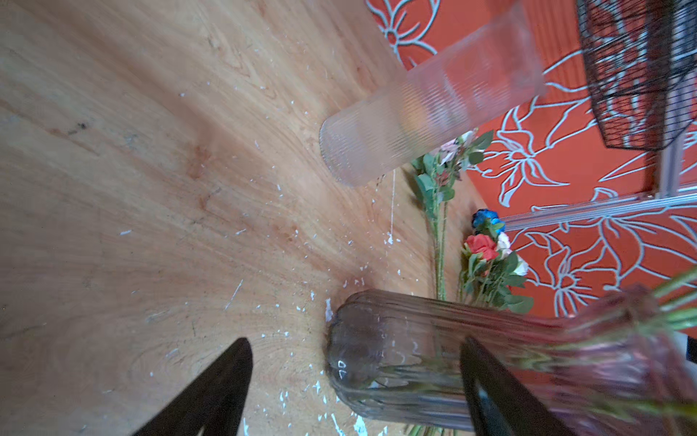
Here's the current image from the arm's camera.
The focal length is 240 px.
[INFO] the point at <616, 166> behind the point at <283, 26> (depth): 34.1 cm
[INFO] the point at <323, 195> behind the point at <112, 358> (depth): 13.8 cm
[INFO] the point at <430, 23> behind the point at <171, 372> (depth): 32.5 cm
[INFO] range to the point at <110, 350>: 12.9 cm
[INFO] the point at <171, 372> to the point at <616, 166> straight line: 92.5 cm
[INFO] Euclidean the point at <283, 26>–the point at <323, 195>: 18.4 cm
